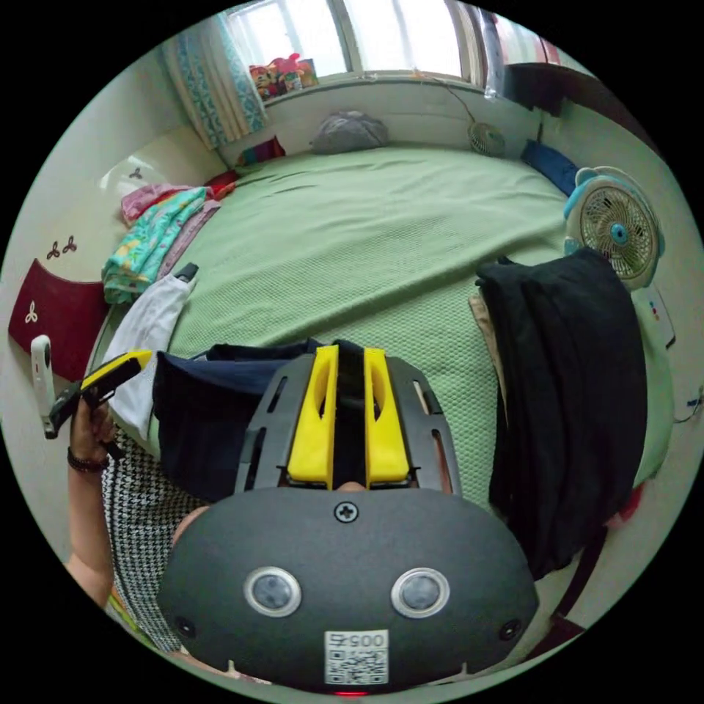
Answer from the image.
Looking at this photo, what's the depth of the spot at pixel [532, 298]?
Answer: 15.9 centimeters
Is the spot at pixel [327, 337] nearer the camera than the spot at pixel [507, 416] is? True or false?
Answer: false
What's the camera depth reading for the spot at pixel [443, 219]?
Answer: 35.9 centimeters
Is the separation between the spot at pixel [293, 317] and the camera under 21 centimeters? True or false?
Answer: false
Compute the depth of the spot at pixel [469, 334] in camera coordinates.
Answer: 25.1 centimeters
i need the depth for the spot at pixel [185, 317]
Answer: 36.3 centimeters
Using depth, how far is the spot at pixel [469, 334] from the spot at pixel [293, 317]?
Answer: 26.5 centimeters
